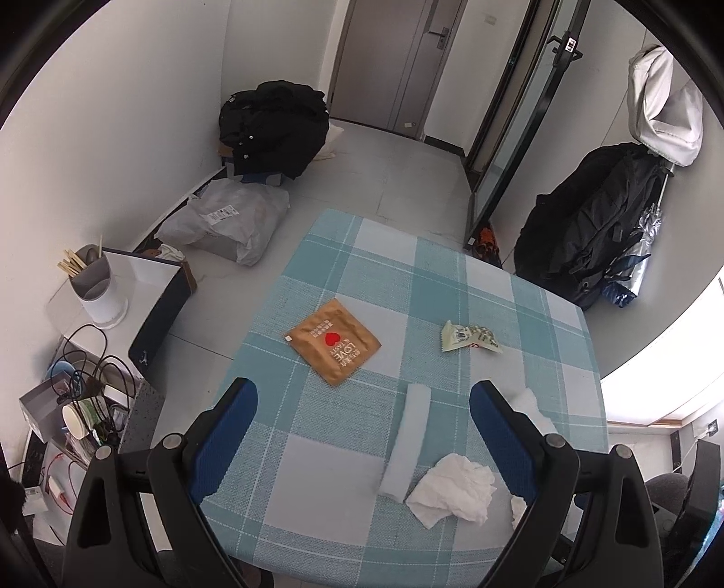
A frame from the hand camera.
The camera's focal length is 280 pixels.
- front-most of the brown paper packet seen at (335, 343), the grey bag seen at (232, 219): brown paper packet
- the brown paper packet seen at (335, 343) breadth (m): 0.063
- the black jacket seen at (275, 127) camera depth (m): 0.778
